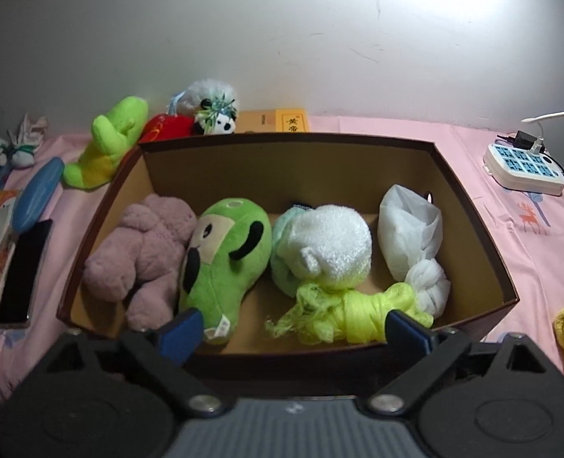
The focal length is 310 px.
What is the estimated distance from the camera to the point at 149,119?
1.793ft

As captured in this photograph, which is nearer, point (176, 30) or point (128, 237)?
point (128, 237)

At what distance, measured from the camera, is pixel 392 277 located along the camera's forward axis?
313 mm

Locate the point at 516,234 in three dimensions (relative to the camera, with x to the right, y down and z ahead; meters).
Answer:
(0.328, 0.005, 0.348)

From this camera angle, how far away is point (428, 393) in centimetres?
6.0

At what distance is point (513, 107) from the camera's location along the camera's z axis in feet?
1.684

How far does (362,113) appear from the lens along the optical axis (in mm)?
558

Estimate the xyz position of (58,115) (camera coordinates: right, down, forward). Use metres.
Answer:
(-0.485, -0.248, 0.511)

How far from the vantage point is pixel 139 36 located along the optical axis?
42.7 cm

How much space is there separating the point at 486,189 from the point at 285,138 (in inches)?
13.39

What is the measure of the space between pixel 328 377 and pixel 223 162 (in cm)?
23.8

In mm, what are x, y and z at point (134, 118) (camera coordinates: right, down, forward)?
(-250, -186, 459)

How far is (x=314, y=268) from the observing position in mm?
232

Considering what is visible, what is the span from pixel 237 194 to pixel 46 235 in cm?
29.5

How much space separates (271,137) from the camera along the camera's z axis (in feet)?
1.015

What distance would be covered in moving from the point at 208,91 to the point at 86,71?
0.893ft

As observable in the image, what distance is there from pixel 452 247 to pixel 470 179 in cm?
23.9

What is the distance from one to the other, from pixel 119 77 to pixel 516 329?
0.727m

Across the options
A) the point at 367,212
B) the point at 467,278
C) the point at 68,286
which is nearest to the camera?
the point at 68,286

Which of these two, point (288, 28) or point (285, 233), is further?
point (288, 28)

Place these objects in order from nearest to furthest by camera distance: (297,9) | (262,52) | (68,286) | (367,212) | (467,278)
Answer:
(68,286) < (467,278) < (367,212) < (297,9) < (262,52)

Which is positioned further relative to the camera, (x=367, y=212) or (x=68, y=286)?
(x=367, y=212)

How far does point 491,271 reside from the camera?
204mm
